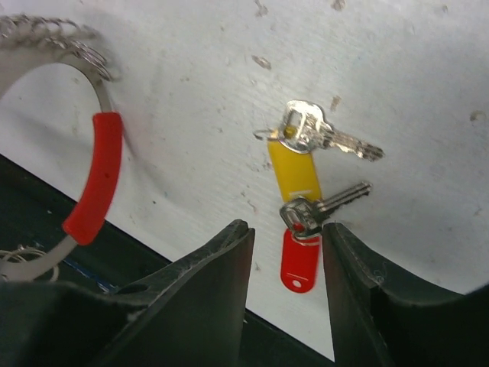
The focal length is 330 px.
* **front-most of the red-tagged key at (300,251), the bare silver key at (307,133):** The bare silver key
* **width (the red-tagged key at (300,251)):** 0.022 m
